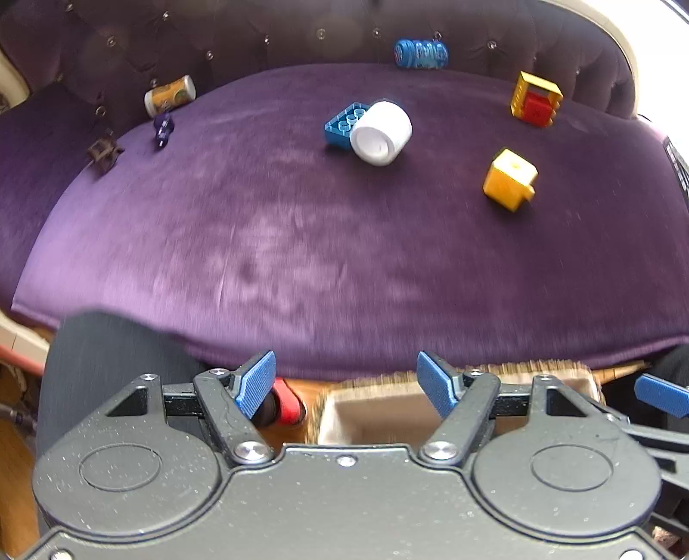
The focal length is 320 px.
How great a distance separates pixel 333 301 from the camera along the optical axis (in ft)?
0.79

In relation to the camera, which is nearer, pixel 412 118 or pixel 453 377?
pixel 453 377

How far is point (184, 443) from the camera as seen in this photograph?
5.8 centimetres

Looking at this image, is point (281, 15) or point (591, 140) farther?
point (281, 15)

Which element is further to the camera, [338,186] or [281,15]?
[281,15]

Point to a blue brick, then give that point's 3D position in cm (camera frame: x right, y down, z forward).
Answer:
(345, 125), at (-0.3, -16.4, 31.0)

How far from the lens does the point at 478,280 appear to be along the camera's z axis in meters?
0.24

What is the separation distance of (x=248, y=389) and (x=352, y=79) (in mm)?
454

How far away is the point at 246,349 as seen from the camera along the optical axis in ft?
0.76

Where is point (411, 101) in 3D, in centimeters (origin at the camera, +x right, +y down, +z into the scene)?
(8.4, -23.7, 37.2)

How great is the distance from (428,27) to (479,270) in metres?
0.44

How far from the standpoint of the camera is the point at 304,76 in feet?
1.38

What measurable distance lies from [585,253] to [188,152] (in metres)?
0.45

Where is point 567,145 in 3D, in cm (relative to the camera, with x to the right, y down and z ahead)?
(30.2, -18.8, 33.8)

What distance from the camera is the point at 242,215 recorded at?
281 mm

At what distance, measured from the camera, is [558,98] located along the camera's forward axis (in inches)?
12.33

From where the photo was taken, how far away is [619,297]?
23.1cm

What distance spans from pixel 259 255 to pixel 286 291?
0.04 m
